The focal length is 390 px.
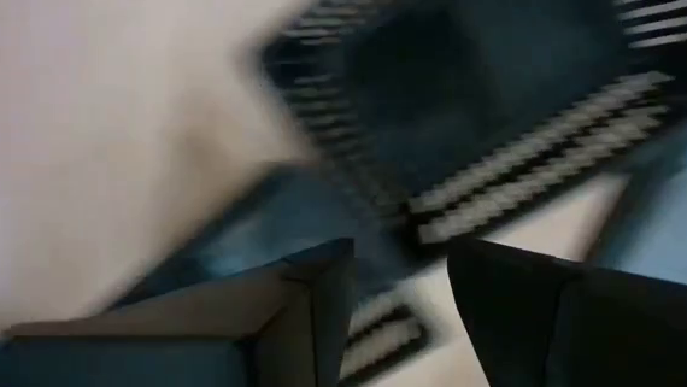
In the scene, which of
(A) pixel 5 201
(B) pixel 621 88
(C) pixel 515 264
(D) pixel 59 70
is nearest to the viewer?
(C) pixel 515 264

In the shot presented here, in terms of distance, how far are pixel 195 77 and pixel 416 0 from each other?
11.7 centimetres

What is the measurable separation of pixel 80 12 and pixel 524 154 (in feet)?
0.772

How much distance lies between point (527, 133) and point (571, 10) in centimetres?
6.0

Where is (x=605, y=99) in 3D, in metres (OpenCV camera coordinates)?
(0.131, -0.047, 0.187)

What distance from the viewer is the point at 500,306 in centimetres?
7.3

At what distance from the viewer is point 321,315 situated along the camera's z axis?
6.9 cm

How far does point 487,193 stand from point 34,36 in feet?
0.801

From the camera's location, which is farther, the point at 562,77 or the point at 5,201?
the point at 5,201

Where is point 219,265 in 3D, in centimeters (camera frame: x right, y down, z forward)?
(-7.2, 4.2, 23.1)

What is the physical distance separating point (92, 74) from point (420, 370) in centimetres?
26.8

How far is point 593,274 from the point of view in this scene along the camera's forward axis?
6.2 cm

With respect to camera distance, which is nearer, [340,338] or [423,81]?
[340,338]

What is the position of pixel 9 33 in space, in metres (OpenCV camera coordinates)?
(-0.169, -0.081, 0.203)

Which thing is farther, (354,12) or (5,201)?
(5,201)

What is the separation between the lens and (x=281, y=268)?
3.08 inches

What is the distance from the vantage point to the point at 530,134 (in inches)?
7.86

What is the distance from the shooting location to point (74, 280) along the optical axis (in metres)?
0.259

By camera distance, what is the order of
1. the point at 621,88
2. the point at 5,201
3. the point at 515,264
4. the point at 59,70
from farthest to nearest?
the point at 5,201, the point at 59,70, the point at 621,88, the point at 515,264

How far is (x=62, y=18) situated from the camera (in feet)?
0.649

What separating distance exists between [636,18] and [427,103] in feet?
0.341

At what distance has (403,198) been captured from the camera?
0.677ft

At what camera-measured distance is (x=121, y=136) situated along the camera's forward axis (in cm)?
21.9
